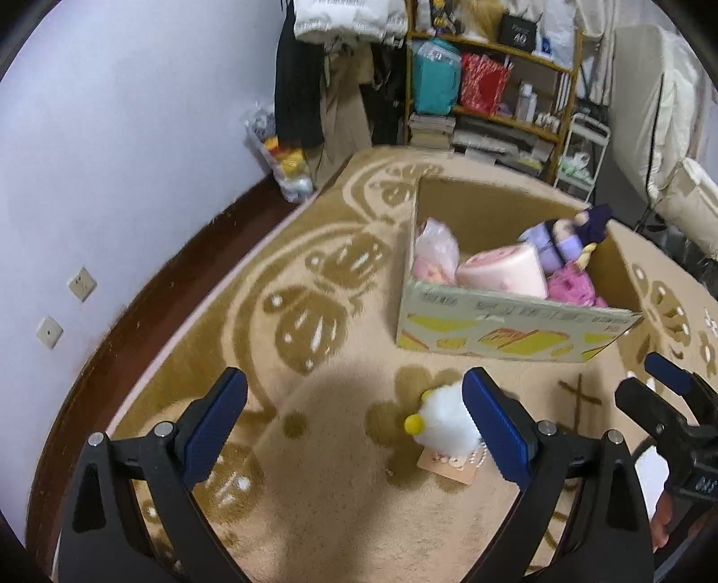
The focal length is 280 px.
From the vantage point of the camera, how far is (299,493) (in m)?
0.18

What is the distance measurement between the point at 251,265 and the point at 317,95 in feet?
2.80

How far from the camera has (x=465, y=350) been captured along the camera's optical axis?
0.818ft

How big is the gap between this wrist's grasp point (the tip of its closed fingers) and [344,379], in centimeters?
12.7

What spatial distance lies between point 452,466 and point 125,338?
108.4cm

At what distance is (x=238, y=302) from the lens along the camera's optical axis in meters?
0.32

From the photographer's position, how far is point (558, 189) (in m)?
0.93

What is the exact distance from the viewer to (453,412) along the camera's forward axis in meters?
0.18

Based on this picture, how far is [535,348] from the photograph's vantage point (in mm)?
226

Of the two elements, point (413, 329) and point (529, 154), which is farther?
point (529, 154)

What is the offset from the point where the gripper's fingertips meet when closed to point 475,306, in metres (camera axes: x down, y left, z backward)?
(-0.025, -0.087, -0.056)

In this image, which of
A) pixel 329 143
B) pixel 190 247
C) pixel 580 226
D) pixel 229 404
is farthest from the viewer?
pixel 329 143

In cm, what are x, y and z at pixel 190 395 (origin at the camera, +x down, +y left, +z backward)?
(10.8, 17.2, -23.8)

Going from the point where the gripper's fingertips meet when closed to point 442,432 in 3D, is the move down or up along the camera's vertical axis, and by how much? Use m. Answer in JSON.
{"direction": "down", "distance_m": 0.067}

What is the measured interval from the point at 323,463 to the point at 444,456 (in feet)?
0.33

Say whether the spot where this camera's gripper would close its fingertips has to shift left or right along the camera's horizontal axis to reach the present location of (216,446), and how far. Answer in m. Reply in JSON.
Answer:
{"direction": "left", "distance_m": 0.045}

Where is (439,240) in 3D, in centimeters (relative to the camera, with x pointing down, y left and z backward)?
(-5.2, -8.2, -26.1)

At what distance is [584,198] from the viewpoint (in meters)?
0.89

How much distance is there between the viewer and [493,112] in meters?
0.85

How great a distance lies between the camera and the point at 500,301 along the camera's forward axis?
17.4 centimetres

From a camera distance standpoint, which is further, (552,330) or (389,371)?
(389,371)

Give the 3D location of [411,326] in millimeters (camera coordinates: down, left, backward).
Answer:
(28, -47, -228)

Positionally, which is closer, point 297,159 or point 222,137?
point 222,137

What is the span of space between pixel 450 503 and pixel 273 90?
1423 millimetres

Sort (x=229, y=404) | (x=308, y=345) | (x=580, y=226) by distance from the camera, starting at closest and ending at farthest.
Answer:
(x=229, y=404) → (x=580, y=226) → (x=308, y=345)

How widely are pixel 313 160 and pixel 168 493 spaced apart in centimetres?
120.6

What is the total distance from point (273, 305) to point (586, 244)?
33.2 centimetres
